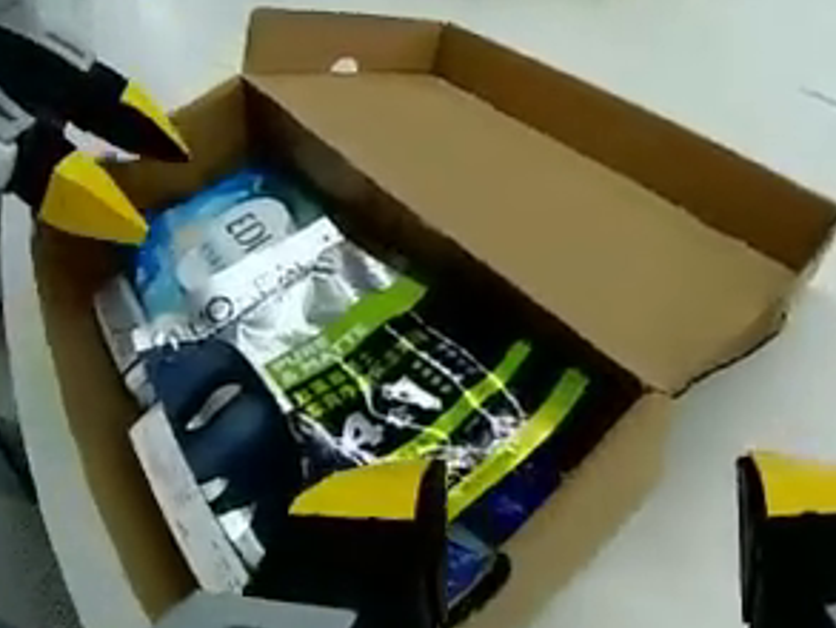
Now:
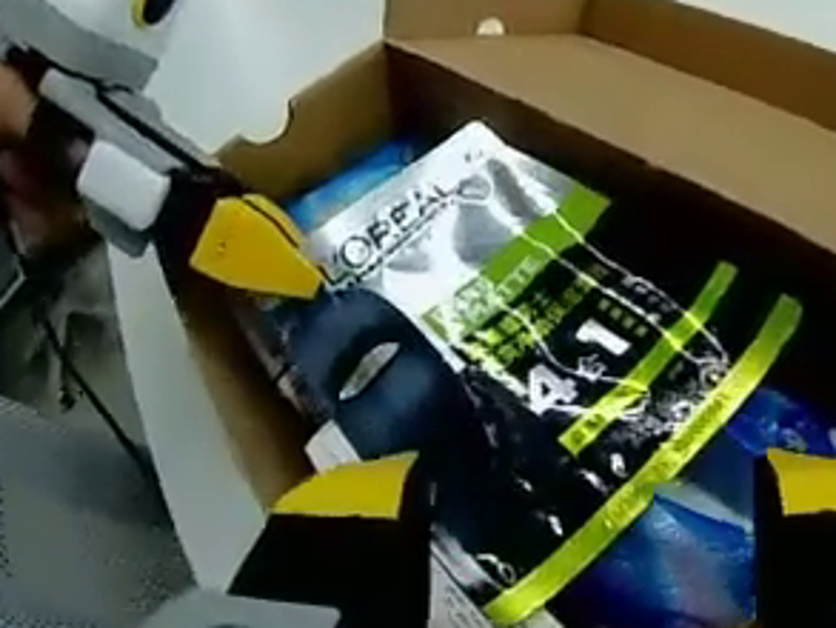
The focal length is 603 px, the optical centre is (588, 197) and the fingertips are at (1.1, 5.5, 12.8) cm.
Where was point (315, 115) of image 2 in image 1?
[179, 137]
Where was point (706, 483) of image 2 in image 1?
[469, 524]
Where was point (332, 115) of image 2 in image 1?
[195, 139]
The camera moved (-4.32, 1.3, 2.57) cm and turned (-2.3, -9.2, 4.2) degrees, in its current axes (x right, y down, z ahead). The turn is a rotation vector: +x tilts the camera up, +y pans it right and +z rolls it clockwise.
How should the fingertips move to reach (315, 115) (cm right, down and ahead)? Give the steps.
In image 1: (179, 137)
Lens distortion: too large to triangulate
Estimated depth ~ 28.3 cm
Right of the camera ~ -13.9 cm
Down from the camera ~ -4.2 cm
From the fingertips = (right, down, depth) - fingertips = (-13.9, -4.2, 28.3) - (1.1, 5.5, 12.8) = (-15.0, -9.7, 15.5) cm
Would closing now pinch that exact spot? no
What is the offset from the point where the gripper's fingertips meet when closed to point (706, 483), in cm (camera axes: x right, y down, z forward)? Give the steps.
In image 1: (469, 524)
Lens distortion: too large to triangulate
Estimated depth ~ 14.4 cm
Right of the camera ~ 3.1 cm
Down from the camera ~ 7.6 cm
From the fingertips = (right, down, depth) - fingertips = (3.1, 7.6, 14.4) - (1.1, 5.5, 12.8) = (2.0, 2.1, 1.6) cm
Would closing now pinch that exact spot? no
